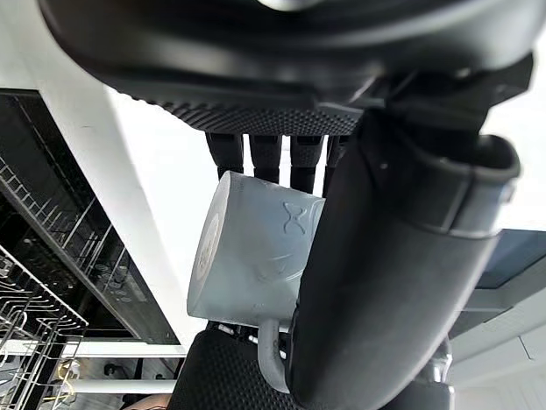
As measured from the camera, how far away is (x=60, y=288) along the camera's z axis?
1.438 feet

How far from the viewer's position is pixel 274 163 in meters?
0.138

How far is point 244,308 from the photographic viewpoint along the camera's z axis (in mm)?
99

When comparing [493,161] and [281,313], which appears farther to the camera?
[281,313]

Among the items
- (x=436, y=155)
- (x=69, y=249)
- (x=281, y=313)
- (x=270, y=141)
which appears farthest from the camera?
(x=69, y=249)

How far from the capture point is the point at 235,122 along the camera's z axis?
0.263ft

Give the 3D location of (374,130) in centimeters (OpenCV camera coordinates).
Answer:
(1.8, -1.3, 4.5)

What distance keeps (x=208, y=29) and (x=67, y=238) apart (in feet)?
1.257

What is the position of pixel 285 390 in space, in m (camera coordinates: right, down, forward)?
(0.004, 0.063, 0.085)

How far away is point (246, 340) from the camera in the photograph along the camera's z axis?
131 mm

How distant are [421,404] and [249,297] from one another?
0.220 feet

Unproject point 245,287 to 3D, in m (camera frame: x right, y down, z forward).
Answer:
(-0.010, 0.032, 0.099)

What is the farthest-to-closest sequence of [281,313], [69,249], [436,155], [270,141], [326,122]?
[69,249], [270,141], [281,313], [326,122], [436,155]

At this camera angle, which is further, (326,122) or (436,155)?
(326,122)

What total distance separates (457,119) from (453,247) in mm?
21

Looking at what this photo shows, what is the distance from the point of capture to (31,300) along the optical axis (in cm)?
45.1

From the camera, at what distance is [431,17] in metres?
0.037

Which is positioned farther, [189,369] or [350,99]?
[189,369]

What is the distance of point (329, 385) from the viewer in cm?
6.0

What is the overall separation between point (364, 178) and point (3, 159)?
347 millimetres

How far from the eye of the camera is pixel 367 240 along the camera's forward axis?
46 millimetres

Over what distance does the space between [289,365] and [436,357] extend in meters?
0.051

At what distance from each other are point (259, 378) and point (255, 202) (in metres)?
0.081
